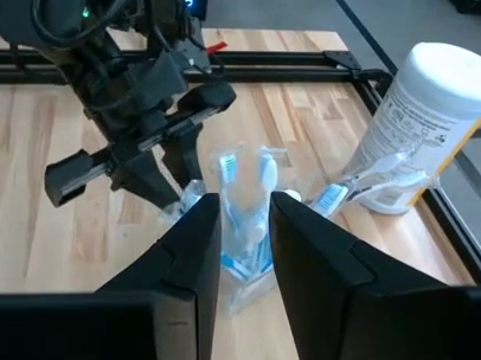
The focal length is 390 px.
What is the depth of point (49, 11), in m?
0.260
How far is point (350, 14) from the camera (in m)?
2.815
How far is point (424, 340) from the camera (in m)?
0.045
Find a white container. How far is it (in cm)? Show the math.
Pixel: (447, 91)
Opposite edges: (386, 95), (467, 140)
Size in the image = sqrt((467 - 386)^2 + (140 - 95)^2) = 93 px
Physical size ≈ 9.9 cm
Depth = focal length * physical size / size in the image = 390 * 9.9 / 93 = 41.5 cm
